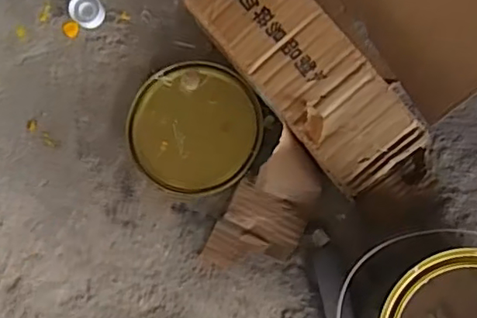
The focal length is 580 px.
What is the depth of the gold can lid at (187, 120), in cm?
62.5
